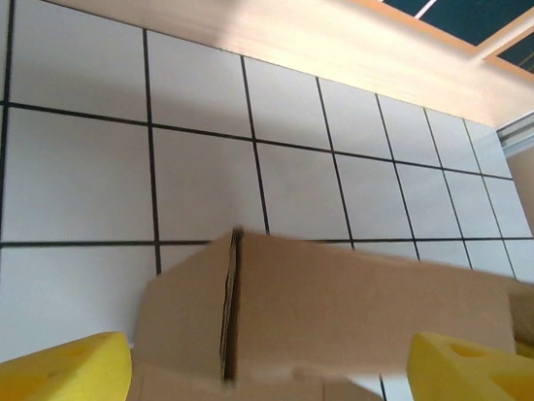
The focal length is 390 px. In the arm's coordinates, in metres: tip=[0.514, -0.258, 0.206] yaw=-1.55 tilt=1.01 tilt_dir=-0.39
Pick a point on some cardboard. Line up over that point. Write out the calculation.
Cardboard: at (258, 308)
Spot straight below the gripper: (206, 358)
Gap right in the picture ~ 0.014 m
Gap up in the picture ~ 0.016 m
Picture right, in the arm's axes = (cos(yaw), sin(yaw)) = (cos(-1.55), sin(-1.55)) = (0.021, -1.000)
Picture up, in the arm's axes = (-sin(yaw), cos(yaw)) = (1.000, 0.021)
Move = gap right * picture right + gap up * picture up = 0.014 * (0.021, -1.000) + 0.016 * (1.000, 0.021) = (0.016, -0.014) m
Target = tip + move = (0.514, -0.258) + (0.016, -0.014) = (0.530, -0.272) m
Length of the move = sqrt(0.016**2 + (-0.014)**2) = 0.021 m
Already lined up (within 0.02 m)? 0.021 >= 0.02, so no
